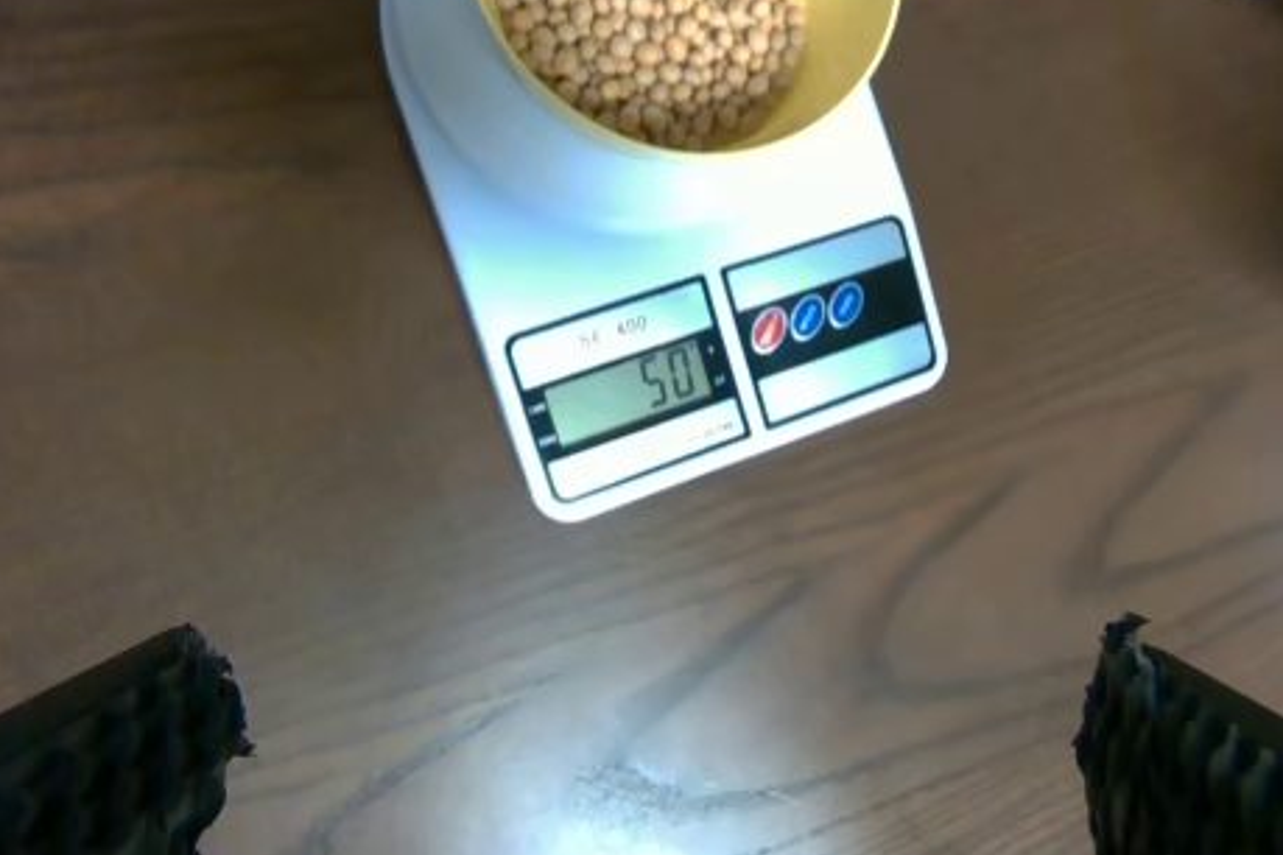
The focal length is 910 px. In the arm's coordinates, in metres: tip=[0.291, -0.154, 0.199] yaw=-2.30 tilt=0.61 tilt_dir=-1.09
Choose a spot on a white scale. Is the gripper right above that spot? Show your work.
White scale: pixel (700, 294)
Spot straight below the gripper: (512, 543)
Offset right in the image ≈ 0.056 m
Offset up in the image ≈ 0.080 m
Image right, in the arm's axes = (cos(yaw), sin(yaw)) = (cos(-2.30), sin(-2.30)) = (-0.666, -0.746)
Image up, in the arm's axes = (-sin(yaw), cos(yaw)) = (0.746, -0.666)
Move = offset right × image right + offset up × image up = 0.056 × (-0.666, -0.746) + 0.080 × (0.746, -0.666) = (0.022, -0.095) m
Target = tip + move = (0.291, -0.154) + (0.022, -0.095) = (0.313, -0.249) m
Distance to move = √(0.022² + (-0.095)²) = 0.098 m
Lined up (within 0.02 m)? 0.098 ≥ 0.02, so no
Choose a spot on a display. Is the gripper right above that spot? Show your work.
Display: pixel (649, 384)
Spot straight below the gripper: (512, 543)
Offset right in the image ≈ 0.040 m
Offset up in the image ≈ 0.052 m
Image right, in the arm's axes = (cos(yaw), sin(yaw)) = (cos(-2.30), sin(-2.30)) = (-0.666, -0.746)
Image up, in the arm's axes = (-sin(yaw), cos(yaw)) = (0.746, -0.666)
Move = offset right × image right + offset up × image up = 0.040 × (-0.666, -0.746) + 0.052 × (0.746, -0.666) = (0.012, -0.064) m
Target = tip + move = (0.291, -0.154) + (0.012, -0.064) = (0.303, -0.218) m
Distance to move = √(0.012² + (-0.064)²) = 0.065 m
Lined up (within 0.02 m)? 0.065 ≥ 0.02, so no
